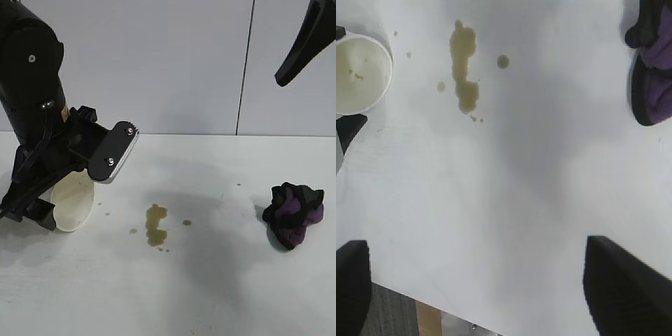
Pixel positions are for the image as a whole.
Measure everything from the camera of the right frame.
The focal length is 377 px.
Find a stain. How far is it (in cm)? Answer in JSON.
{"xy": [466, 74], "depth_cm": 36.2}
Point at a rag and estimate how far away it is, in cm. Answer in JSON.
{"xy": [667, 60], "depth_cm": 22.5}
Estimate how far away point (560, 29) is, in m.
0.303
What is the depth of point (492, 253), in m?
0.382
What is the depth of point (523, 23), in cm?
31.9
